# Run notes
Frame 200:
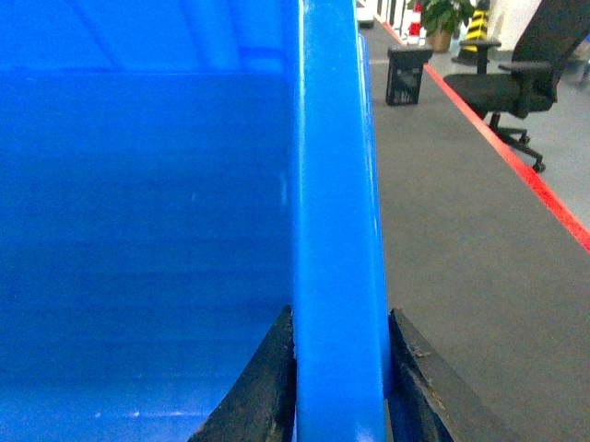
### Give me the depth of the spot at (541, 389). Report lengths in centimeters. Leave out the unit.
37.1

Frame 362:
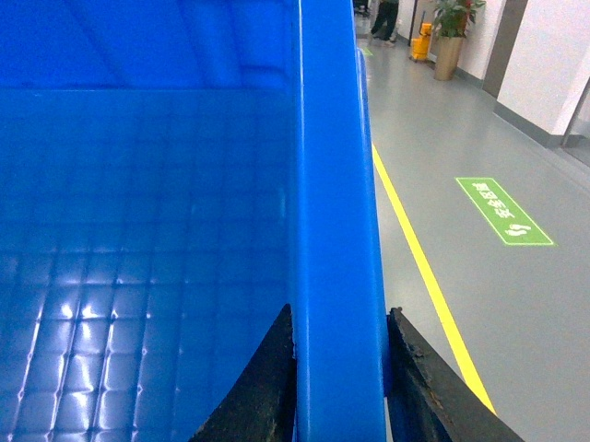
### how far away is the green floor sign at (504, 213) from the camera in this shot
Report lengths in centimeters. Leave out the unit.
191.4

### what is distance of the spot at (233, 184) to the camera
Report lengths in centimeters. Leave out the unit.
25.5

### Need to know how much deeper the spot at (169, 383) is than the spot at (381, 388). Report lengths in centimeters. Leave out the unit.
14.4

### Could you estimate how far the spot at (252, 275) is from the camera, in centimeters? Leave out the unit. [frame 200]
23.1

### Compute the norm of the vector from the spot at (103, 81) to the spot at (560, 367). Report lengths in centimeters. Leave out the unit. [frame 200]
49.9

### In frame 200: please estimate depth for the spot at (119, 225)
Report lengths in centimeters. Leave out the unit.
23.6

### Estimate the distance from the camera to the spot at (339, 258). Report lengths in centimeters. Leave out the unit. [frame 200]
7.4

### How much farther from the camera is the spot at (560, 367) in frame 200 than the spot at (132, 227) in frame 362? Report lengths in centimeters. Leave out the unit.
14.7

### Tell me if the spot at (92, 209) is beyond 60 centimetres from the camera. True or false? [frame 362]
False

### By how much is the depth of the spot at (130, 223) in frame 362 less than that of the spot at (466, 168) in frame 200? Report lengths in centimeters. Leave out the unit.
48.6

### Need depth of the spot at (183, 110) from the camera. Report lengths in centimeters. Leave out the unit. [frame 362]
27.2

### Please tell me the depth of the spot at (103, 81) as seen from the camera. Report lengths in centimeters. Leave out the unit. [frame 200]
25.9

